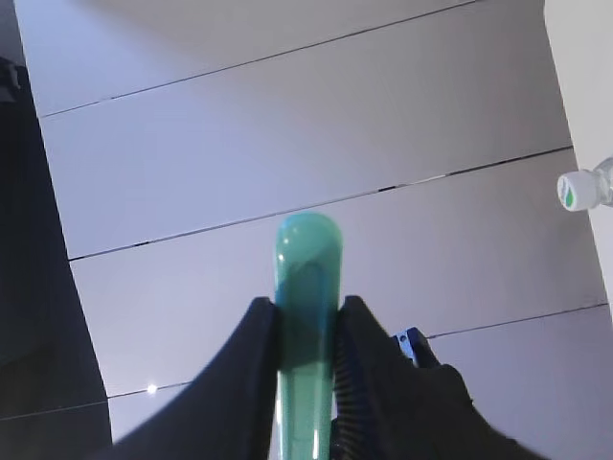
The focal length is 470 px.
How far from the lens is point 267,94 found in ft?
3.850

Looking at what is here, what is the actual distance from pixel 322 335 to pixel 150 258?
3.920 ft

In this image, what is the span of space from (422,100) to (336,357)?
108.7 centimetres

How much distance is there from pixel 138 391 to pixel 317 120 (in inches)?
33.06

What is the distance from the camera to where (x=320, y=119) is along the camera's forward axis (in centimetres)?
115.8

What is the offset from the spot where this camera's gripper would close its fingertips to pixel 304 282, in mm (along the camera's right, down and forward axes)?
(0, -9, -13)

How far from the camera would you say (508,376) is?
3.659 feet

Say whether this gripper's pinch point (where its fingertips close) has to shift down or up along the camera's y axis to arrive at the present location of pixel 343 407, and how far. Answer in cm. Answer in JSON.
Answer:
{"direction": "down", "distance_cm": 1.9}

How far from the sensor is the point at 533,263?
109.9 centimetres

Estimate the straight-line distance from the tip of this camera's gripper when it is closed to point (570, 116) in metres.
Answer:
0.740

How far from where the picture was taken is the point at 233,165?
3.908ft

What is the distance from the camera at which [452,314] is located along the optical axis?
1126mm

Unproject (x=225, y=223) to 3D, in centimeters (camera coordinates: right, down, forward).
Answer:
(-21.0, 3.0, 120.1)

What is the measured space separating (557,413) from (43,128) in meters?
1.471

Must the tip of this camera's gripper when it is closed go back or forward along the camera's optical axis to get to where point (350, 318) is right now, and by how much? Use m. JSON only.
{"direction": "back", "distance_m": 0.018}

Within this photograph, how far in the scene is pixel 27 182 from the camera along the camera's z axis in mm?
2801

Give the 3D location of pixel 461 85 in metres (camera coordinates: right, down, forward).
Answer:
(0.359, -0.296, 1.109)

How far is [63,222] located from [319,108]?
0.751m

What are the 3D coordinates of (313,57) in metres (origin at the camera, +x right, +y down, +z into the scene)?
(0.014, -0.376, 1.153)

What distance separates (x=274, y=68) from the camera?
116.8cm

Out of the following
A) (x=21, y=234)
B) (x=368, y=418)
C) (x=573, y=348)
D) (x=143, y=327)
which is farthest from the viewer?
(x=21, y=234)

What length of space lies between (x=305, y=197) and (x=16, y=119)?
2.489 metres

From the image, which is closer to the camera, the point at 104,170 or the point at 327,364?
the point at 327,364

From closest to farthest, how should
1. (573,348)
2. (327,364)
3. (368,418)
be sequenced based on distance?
(368,418)
(327,364)
(573,348)

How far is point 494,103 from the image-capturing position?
3.613ft

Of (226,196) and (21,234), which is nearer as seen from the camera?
(226,196)
